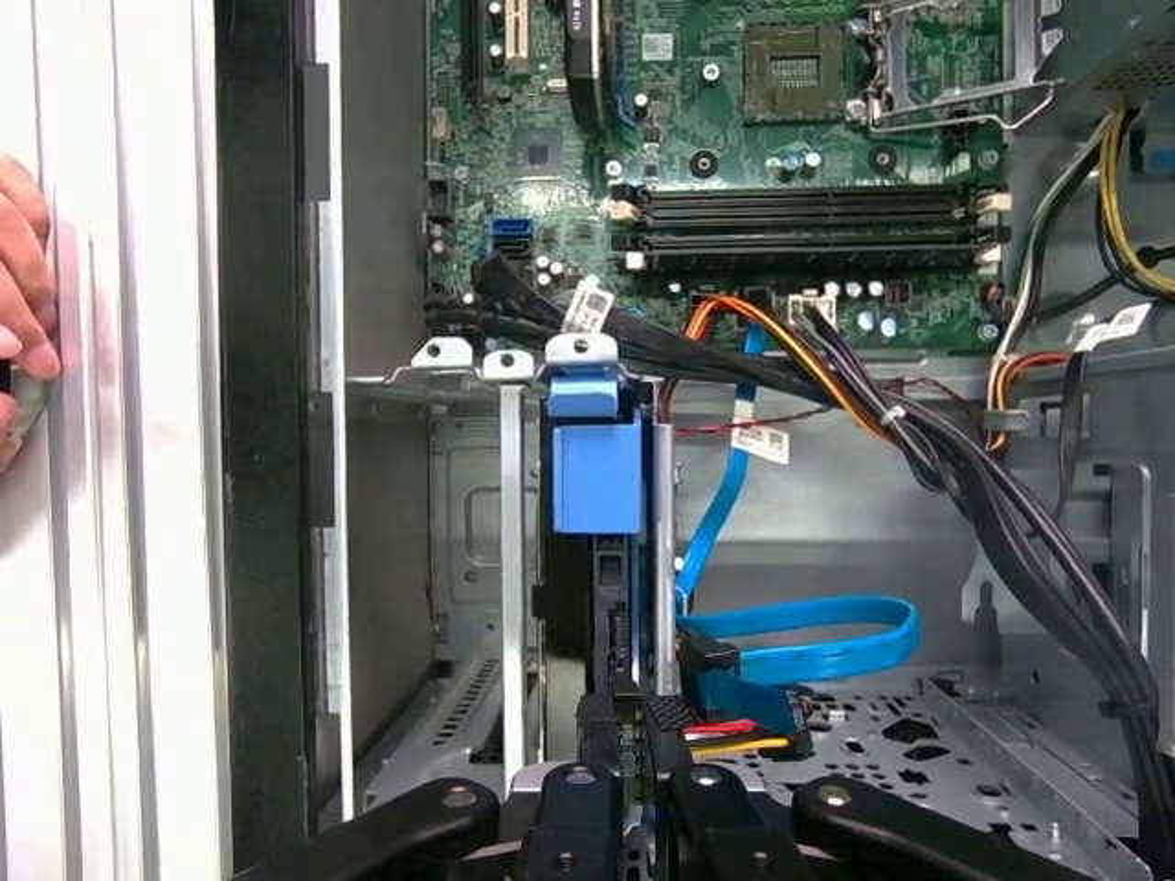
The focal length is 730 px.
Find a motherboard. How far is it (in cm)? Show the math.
Location: (680, 151)
Endpoints: (430, 176), (1003, 176)
Span in the image = 1003 − 430 = 573 px
Actual span ≈ 24.3 cm
Depth = focal length × actual span / span in the image = 730 × 24.3 / 573 = 31.0 cm
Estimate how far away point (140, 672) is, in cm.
35.4
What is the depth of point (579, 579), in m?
0.182
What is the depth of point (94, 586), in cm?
35.5
